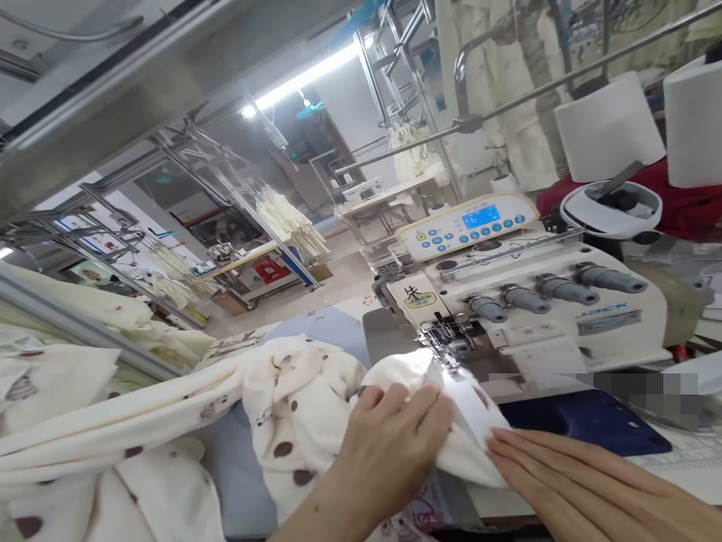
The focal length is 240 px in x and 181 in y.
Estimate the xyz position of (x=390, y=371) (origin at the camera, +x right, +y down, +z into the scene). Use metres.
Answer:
(0.032, 0.152, 0.277)

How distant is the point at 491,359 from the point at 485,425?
0.323 ft

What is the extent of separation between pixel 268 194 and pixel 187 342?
2.296 m

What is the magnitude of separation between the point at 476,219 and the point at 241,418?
2.041 feet

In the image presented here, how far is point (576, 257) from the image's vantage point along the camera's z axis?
25.2cm

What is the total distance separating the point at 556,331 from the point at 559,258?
0.102 meters

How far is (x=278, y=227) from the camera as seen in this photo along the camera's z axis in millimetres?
2648

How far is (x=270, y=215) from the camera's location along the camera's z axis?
2597 millimetres

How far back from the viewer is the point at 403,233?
312 mm

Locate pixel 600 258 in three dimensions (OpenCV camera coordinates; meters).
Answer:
(0.220, -0.015, 0.251)

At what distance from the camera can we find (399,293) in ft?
0.875

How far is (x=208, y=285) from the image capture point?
9.947 feet

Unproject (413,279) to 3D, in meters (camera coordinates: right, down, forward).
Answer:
(0.054, 0.013, 0.263)

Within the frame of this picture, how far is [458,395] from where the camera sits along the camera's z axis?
9.90 inches

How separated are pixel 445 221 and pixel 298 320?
587 millimetres

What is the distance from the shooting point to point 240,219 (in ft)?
22.682

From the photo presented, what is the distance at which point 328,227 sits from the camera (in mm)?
3929

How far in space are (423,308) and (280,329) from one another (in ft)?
1.910
